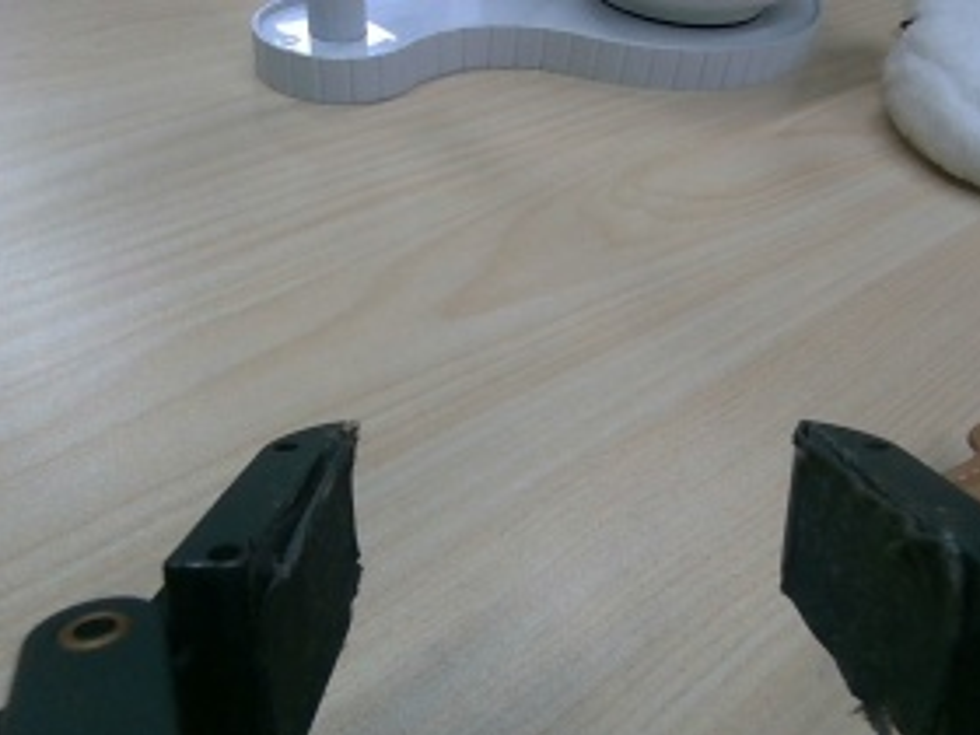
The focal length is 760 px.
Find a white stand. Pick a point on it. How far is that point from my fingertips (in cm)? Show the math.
Where the fingertips would meet: at (575, 470), depth ~ 11.4 cm
White stand: at (425, 40), depth ~ 26.3 cm
Forward = object depth - fingertip depth = 26.3 - 11.4 = 14.9 cm
Right of the fingertips ~ -3.9 cm
Down from the fingertips ~ -14.0 cm
Total distance = sqrt(forward**2 + right**2 + down**2) = sqrt(14.9**2 + (-3.9)**2 + (-14.0)**2) = 20.8 cm
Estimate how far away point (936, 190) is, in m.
0.26
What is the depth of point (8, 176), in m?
0.21
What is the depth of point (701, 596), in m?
0.14
